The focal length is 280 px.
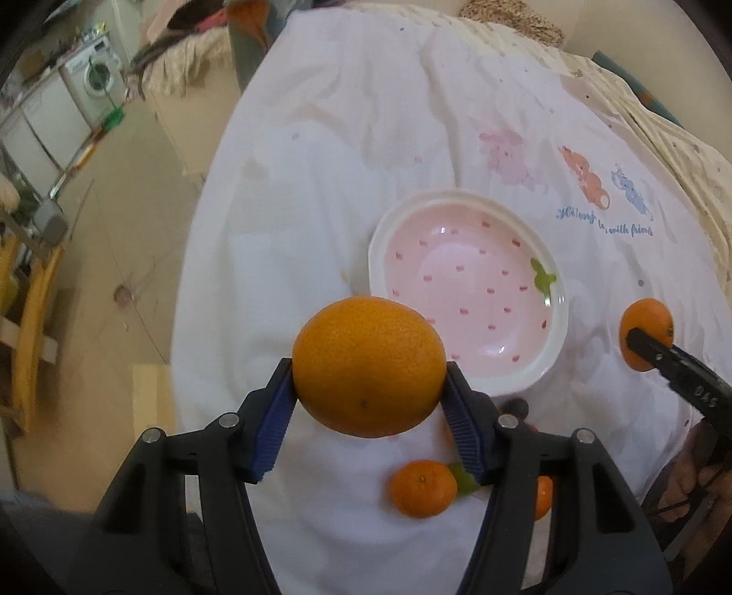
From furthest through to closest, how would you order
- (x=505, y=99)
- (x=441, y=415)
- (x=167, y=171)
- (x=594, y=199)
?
1. (x=167, y=171)
2. (x=505, y=99)
3. (x=594, y=199)
4. (x=441, y=415)

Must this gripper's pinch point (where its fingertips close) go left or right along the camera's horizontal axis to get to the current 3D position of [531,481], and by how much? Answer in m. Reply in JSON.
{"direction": "right", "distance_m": 0.039}

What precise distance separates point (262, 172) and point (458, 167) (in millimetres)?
223

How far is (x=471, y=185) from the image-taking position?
29.6cm

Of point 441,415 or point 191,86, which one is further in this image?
point 191,86

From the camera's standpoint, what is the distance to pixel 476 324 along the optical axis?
23.4 cm

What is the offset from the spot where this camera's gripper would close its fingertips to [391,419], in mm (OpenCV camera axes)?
(9, 11, -35)

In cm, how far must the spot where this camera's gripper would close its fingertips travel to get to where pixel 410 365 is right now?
4.0

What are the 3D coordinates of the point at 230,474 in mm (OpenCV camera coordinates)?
(-33, 43, 51)

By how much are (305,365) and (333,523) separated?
13.5 centimetres

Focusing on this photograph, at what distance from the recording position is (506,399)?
0.669ft

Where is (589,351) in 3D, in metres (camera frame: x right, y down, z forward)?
(0.236, 0.061, 0.226)

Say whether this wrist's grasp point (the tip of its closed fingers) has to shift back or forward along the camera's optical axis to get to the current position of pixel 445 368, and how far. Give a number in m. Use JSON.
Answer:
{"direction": "back", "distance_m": 0.025}

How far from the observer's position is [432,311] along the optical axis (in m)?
0.233

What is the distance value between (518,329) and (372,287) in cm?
14.5

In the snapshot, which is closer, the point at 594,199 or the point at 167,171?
the point at 594,199

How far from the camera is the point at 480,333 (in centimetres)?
23.1

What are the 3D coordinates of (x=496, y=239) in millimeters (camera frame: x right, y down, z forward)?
(134, -57, 268)

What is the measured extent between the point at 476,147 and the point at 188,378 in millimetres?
429

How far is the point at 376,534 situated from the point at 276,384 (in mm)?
146

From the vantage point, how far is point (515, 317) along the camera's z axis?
0.241 metres

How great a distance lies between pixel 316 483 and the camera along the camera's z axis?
153mm

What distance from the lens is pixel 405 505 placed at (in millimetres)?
144

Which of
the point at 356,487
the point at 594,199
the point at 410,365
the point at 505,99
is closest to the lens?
the point at 410,365

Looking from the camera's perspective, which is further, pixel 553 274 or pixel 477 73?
pixel 477 73

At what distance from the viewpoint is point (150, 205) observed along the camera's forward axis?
85.3 centimetres

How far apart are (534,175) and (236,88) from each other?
666mm
